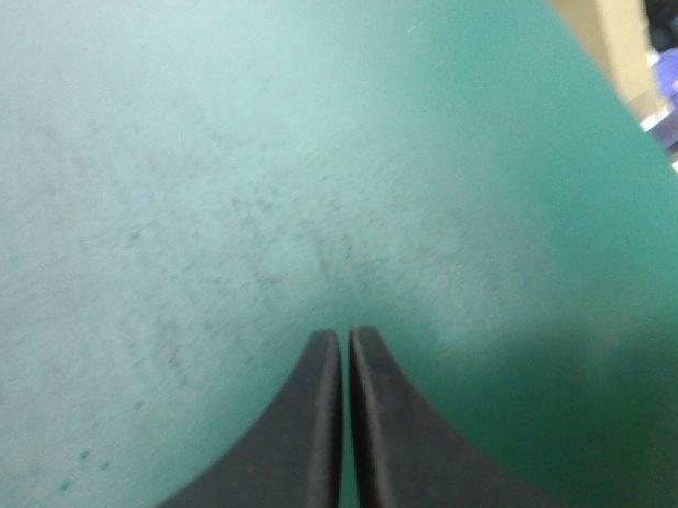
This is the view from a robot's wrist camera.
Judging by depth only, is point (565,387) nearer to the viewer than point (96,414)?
no
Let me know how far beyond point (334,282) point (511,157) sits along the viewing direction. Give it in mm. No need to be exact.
201
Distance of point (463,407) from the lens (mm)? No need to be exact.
375
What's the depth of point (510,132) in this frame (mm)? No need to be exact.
615
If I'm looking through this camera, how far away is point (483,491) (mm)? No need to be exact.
63
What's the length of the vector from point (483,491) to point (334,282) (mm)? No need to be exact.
321
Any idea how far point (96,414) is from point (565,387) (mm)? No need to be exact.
334
